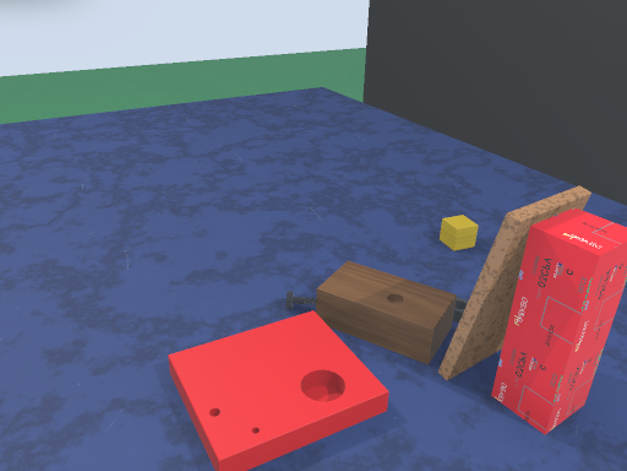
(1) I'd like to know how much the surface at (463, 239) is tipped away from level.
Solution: 90 deg
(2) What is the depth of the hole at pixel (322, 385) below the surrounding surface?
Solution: 0.5 inches
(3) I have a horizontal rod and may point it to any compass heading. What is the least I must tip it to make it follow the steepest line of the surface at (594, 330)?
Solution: 90 deg
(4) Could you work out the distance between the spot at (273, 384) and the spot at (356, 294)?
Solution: 4.0 inches
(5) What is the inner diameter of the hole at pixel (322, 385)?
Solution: 1.1 inches
